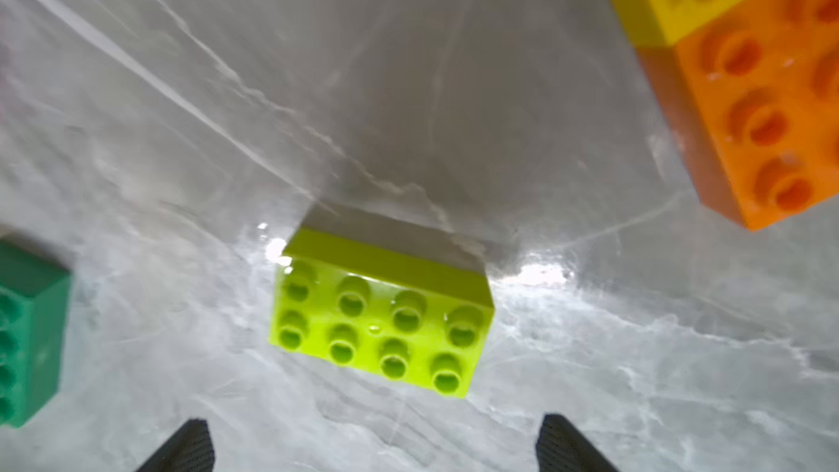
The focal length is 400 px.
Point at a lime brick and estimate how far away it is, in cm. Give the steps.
Position in the image: (378, 310)
Opposite edges: (276, 281), (484, 340)
Size in pixels = √((484 − 276)² + (340 − 281)²) = 216 px
True size ≈ 6.1 cm
Depth = focal length × true size / size in pixels = 400 × 6.1 / 216 = 11.3 cm
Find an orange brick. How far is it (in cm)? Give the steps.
Position in the image: (775, 92)
Opposite edges: (743, 1), (829, 197)
Size in pixels = √((829 − 743)² + (197 − 1)²) = 214 px
True size ≈ 4.8 cm
Depth = focal length × true size / size in pixels = 400 × 4.8 / 214 = 9.0 cm
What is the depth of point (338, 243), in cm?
12.7
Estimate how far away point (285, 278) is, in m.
0.116
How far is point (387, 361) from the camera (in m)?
0.121
